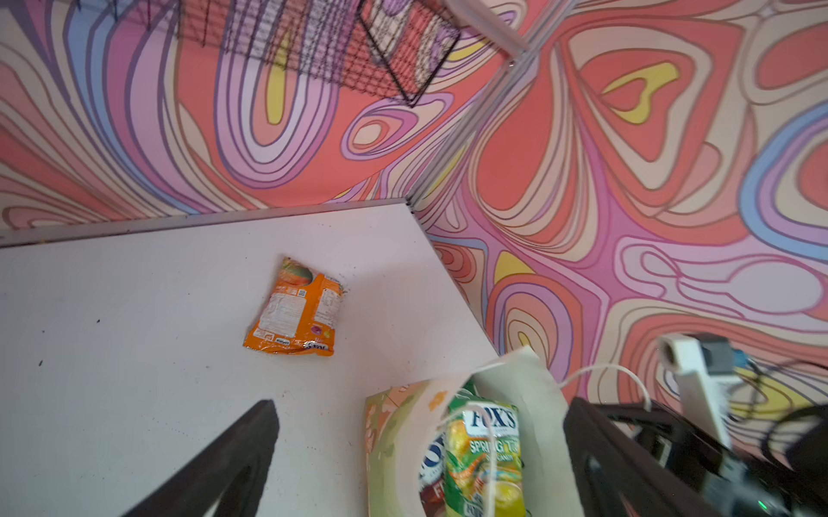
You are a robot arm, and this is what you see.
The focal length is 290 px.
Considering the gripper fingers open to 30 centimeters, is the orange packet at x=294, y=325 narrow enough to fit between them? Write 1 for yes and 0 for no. 1
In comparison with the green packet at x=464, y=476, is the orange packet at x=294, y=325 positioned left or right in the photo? left
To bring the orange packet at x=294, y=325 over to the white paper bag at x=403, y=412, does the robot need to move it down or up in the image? down
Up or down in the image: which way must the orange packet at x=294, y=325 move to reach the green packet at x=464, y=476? down
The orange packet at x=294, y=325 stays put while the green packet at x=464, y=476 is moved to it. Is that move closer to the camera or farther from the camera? farther
